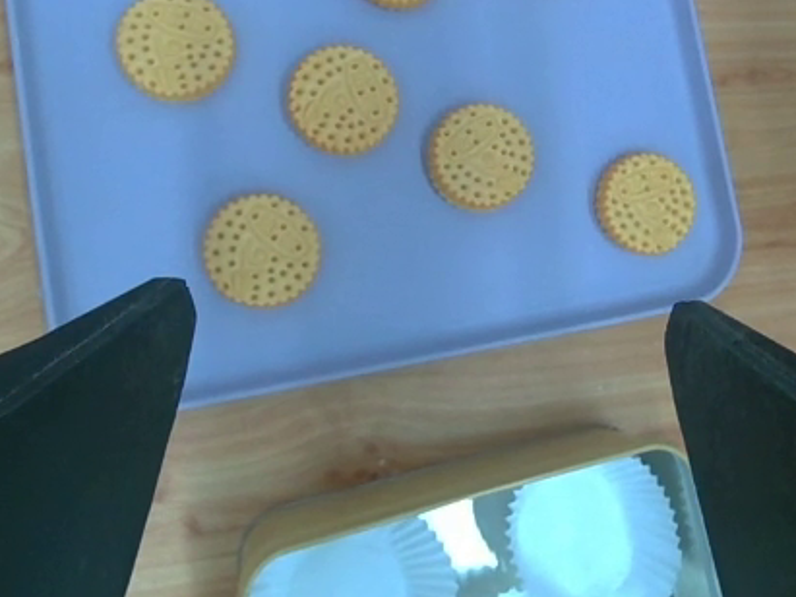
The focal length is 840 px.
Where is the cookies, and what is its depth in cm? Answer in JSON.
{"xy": [341, 99], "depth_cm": 36.4}
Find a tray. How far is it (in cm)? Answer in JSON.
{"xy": [97, 196], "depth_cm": 34.3}
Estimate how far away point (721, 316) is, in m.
0.13
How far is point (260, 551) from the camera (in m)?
0.30
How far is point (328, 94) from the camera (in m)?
0.36
